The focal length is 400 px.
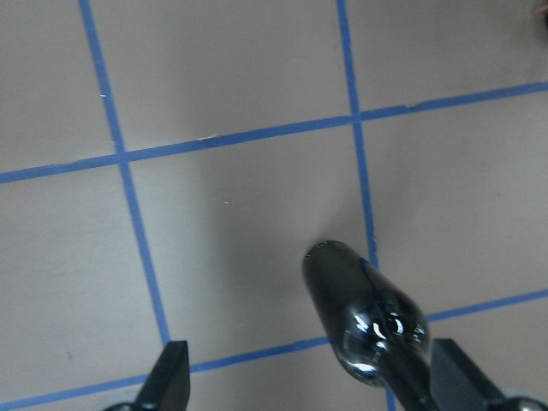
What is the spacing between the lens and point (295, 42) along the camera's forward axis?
0.391 m

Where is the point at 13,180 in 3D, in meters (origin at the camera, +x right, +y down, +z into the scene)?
(-0.258, -0.024, 0.384)

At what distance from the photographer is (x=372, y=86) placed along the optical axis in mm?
407

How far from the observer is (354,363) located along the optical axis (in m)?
0.272

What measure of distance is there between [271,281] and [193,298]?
3.37 inches

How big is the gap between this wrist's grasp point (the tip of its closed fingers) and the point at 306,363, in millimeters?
318

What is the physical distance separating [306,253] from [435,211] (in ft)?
0.491

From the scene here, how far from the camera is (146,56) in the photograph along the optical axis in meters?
0.378

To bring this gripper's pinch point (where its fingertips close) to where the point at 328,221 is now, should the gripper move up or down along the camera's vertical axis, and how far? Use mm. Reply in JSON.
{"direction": "up", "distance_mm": 41}

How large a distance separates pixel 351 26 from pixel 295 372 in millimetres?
377

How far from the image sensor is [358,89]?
40.5 centimetres

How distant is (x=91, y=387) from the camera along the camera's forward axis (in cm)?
43.0

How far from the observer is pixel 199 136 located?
0.397 metres

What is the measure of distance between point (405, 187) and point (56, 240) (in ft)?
1.204

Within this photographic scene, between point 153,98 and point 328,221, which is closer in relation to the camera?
point 153,98

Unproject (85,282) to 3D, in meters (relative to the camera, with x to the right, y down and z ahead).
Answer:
(-0.199, 0.080, 0.409)

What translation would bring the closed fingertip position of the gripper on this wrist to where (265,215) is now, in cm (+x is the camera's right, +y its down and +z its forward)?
(-2.5, -4.7, 25.7)

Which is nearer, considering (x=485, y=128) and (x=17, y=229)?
(x=17, y=229)

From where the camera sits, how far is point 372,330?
26.8 cm

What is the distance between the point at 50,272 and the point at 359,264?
31.0 cm

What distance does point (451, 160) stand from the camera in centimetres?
42.9

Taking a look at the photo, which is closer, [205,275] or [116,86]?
[116,86]

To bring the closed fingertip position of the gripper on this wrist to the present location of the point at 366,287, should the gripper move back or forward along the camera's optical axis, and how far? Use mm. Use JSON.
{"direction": "forward", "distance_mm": 139}

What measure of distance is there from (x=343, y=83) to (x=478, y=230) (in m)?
0.225

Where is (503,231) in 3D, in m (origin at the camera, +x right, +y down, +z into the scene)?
(0.258, 0.031, 0.451)
